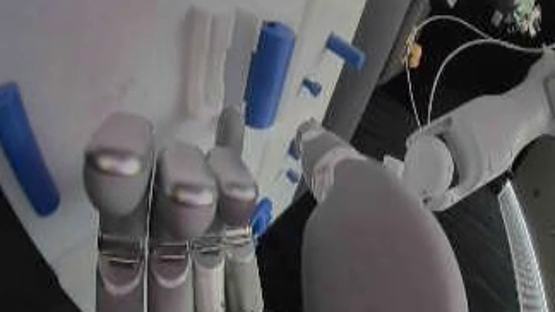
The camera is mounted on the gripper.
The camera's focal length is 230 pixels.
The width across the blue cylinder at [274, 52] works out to one inch.
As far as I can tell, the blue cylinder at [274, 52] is five inches from the camera.
